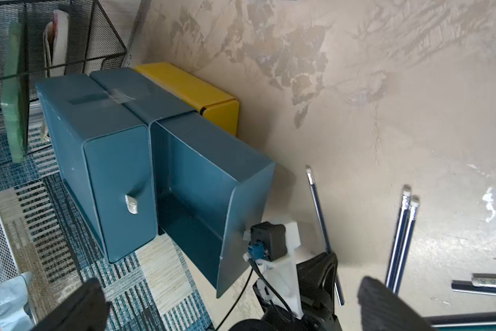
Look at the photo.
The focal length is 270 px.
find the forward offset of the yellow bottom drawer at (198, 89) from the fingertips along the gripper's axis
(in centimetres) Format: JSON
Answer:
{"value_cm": 34.1}
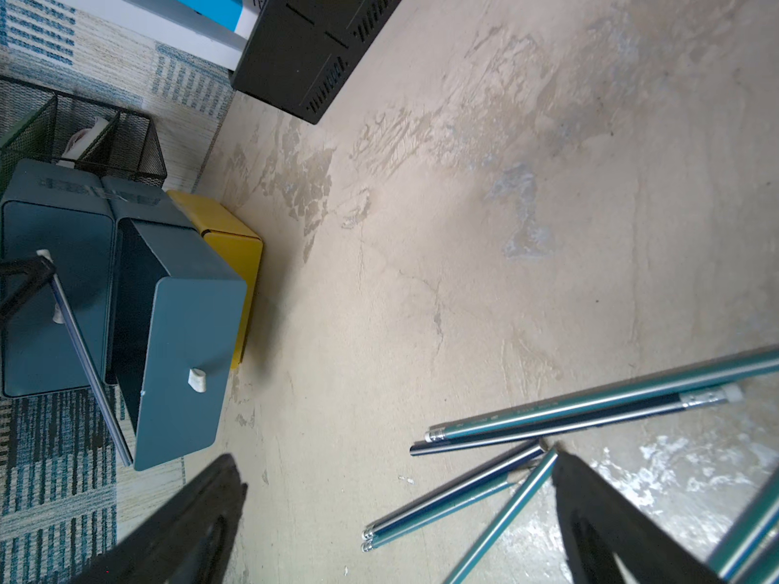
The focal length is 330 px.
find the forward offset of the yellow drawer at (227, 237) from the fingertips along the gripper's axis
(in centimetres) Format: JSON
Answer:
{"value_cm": 31.9}
